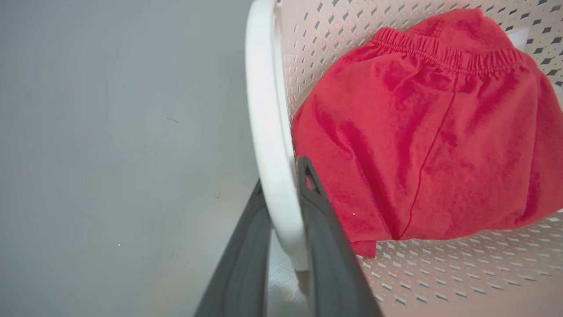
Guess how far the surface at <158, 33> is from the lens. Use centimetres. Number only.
35.0
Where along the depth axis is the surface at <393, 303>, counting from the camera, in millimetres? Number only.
123
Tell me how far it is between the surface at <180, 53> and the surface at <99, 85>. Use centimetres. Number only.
14.2
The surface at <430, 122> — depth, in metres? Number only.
0.158
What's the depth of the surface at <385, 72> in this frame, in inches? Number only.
6.4
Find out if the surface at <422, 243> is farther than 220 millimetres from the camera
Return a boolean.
False
